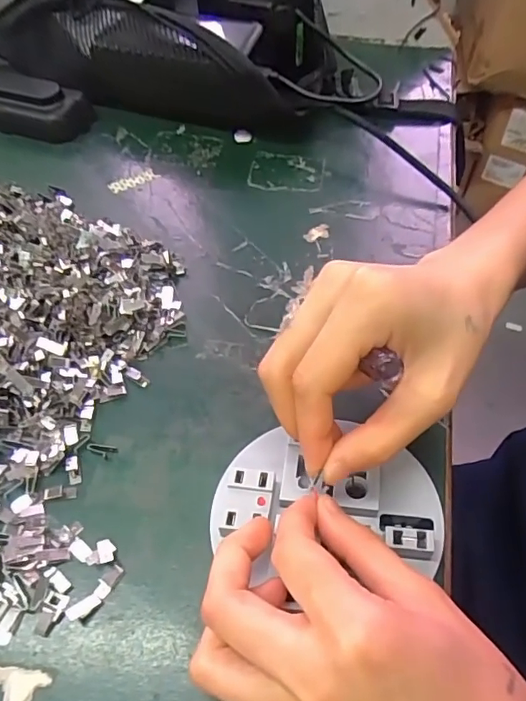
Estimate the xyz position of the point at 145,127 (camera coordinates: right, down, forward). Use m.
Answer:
(-0.092, -0.177, 0.468)

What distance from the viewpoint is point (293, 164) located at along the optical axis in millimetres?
427

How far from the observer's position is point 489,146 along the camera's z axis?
55.75 inches

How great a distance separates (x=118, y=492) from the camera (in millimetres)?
257

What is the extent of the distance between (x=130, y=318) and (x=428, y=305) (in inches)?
7.15

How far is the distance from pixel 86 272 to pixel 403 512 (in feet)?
0.759

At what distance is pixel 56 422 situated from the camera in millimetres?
282

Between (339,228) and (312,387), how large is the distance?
8.20 inches

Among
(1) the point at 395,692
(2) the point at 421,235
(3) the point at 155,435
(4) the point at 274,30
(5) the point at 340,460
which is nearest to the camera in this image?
(1) the point at 395,692

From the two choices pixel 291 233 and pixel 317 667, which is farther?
pixel 291 233

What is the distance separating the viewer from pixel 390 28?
0.535 m

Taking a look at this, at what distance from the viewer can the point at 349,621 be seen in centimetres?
14.8

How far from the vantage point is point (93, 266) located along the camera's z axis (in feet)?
1.100

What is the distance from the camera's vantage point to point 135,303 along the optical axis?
12.77 inches

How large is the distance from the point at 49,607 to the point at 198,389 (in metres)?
0.127

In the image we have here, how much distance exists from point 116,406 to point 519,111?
1.384 meters

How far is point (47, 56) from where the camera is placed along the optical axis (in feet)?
1.568

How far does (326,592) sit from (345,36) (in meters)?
0.544

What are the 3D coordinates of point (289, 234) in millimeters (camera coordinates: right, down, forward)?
(21, -76, 373)

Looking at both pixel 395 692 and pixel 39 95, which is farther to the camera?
pixel 39 95

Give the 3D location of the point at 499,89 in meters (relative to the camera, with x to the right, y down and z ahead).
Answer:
(0.563, -0.599, 1.274)

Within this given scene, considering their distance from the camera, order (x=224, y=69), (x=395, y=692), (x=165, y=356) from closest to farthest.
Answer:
(x=395, y=692), (x=165, y=356), (x=224, y=69)

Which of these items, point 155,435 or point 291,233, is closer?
point 155,435
